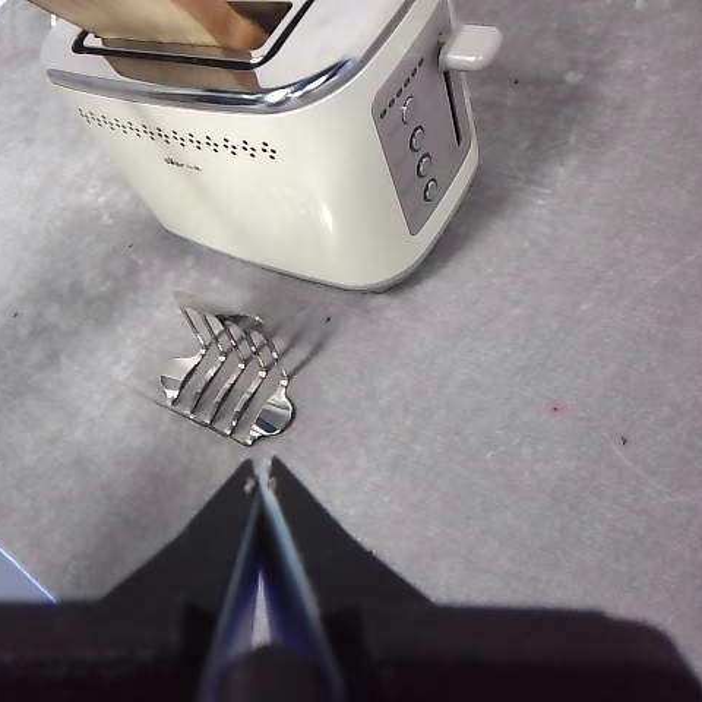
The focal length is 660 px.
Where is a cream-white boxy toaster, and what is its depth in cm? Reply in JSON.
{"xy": [313, 154], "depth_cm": 33.8}
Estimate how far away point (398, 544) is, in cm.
36.3
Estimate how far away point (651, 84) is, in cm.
45.1
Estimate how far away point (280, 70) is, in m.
0.319
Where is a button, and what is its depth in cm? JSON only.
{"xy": [417, 139], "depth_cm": 36.7}
